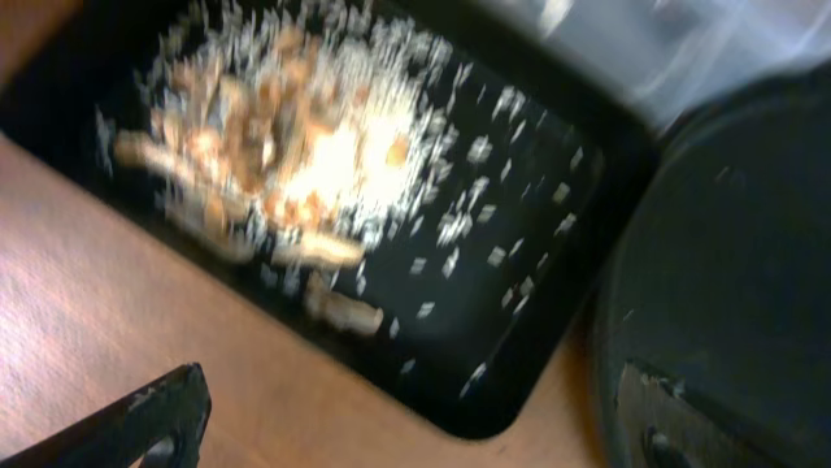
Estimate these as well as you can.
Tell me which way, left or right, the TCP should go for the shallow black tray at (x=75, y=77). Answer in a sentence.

The shallow black tray at (x=75, y=77) is positioned to the gripper's left.

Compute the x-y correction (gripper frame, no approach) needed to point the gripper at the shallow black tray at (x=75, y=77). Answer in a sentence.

Aligning the claw with the shallow black tray at (x=75, y=77) in gripper coordinates takes 17.0cm to the left and 5.1cm up.

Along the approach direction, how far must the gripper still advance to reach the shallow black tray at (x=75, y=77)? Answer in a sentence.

Ignoring sideways offset, the shallow black tray at (x=75, y=77) is ahead of the fingertips along the gripper's axis by 15.0cm.

